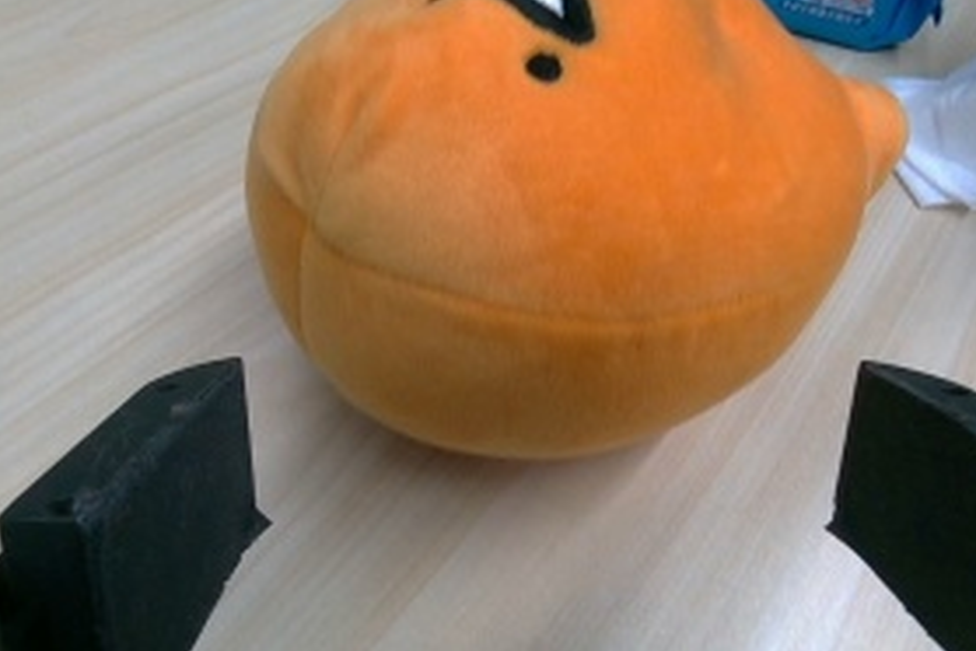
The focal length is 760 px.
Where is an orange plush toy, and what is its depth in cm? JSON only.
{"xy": [568, 166], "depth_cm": 11.6}
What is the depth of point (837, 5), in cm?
32.4
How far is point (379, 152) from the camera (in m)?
0.118
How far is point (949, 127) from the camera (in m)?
0.280
